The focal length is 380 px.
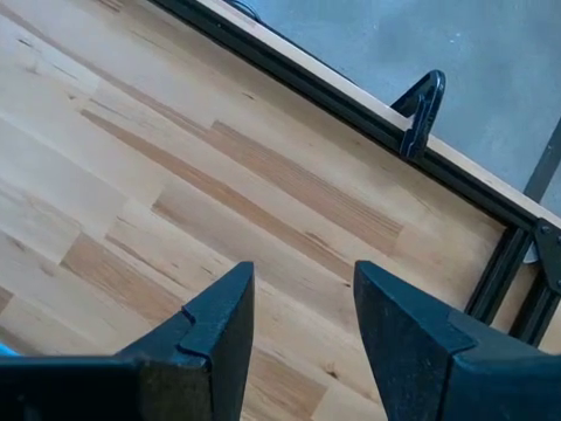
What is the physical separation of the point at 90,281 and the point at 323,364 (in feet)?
0.80

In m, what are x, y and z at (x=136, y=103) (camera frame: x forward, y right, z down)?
(0.385, -0.148, -0.110)

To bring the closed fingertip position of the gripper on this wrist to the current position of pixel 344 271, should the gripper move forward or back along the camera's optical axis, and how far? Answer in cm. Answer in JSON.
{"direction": "forward", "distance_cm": 28.4}

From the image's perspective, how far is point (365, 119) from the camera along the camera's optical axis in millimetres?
402

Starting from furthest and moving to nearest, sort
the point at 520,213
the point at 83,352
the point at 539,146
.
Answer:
the point at 539,146 → the point at 520,213 → the point at 83,352

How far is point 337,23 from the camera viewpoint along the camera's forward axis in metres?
1.35

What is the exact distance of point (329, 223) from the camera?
0.40 m

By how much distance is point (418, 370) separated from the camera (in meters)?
0.07

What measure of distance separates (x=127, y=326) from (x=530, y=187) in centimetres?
147.7

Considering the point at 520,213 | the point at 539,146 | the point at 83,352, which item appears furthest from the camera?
the point at 539,146

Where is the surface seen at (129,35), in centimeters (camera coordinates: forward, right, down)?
(39.1, -15.8, -18.2)

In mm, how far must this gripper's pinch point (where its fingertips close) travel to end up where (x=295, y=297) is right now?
284

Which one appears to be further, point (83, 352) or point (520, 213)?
point (520, 213)

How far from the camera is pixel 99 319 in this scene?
0.36 m

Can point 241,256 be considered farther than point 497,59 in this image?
No

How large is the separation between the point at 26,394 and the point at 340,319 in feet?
1.23

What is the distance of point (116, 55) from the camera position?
0.39m

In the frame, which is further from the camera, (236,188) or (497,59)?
(497,59)

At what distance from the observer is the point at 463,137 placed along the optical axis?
1.37m

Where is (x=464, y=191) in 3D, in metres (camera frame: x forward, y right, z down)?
(0.409, 0.197, -0.021)

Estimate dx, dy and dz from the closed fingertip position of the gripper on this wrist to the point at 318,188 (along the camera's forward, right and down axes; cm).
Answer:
(29.0, 3.1, -4.1)

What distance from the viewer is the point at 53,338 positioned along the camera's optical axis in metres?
0.35

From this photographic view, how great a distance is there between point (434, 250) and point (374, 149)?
0.412 feet

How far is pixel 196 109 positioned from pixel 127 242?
0.499 ft

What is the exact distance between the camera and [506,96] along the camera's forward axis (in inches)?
55.32

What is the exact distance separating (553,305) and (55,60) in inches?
22.46

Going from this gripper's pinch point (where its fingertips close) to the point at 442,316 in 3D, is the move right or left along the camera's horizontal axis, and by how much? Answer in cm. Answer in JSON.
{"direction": "right", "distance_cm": 2.2}
